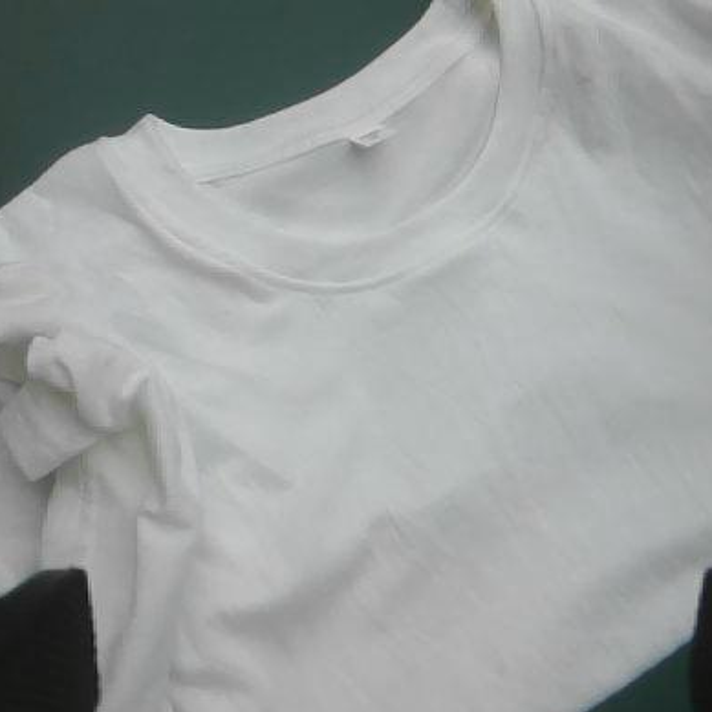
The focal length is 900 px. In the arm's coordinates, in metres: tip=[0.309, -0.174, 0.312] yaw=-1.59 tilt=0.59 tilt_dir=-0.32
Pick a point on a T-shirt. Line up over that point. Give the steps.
T-shirt: pixel (394, 385)
Going straight down, the gripper lands at: (284, 595)
Offset right in the picture ≈ 0.044 m
Offset up in the picture ≈ 0.081 m
Picture right, in the arm's axes = (cos(yaw), sin(yaw)) = (cos(-1.59), sin(-1.59)) = (-0.019, -1.000)
Picture up, in the arm's axes = (-sin(yaw), cos(yaw)) = (1.000, -0.019)
Move = offset right × picture right + offset up × picture up = 0.044 × (-0.019, -1.000) + 0.081 × (1.000, -0.019) = (0.080, -0.046) m
New position = tip + move = (0.309, -0.174) + (0.080, -0.046) = (0.389, -0.220) m
Length of the move = √(0.080² + (-0.046)²) = 0.092 m
Lined up before moving (within 0.02 m)? 0.092 ≥ 0.02, so no
